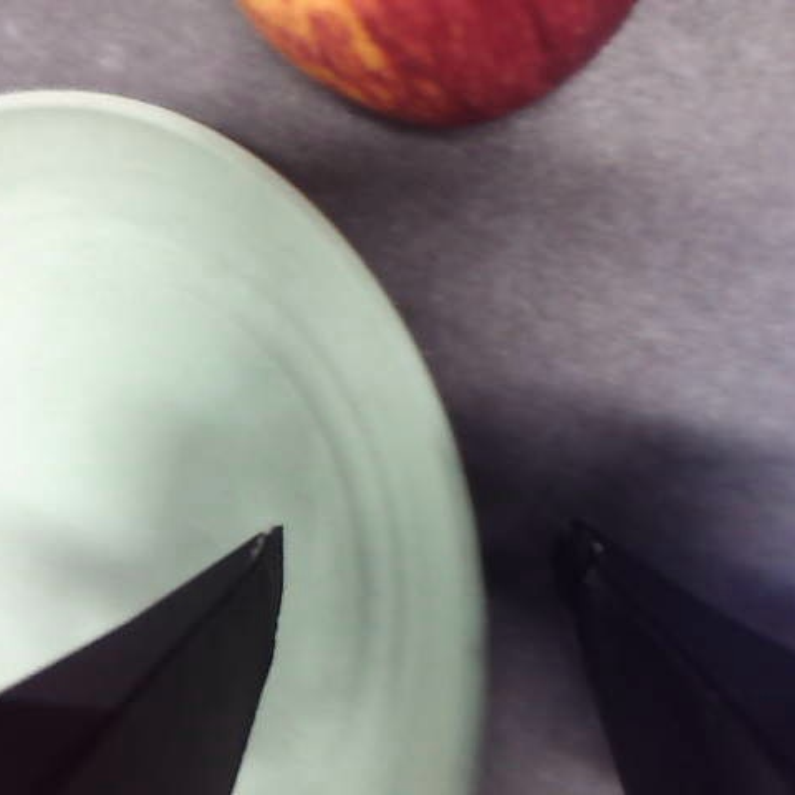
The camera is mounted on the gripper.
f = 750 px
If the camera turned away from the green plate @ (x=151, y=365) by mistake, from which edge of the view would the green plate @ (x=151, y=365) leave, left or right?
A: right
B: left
B
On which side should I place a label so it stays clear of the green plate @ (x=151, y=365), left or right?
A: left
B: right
B
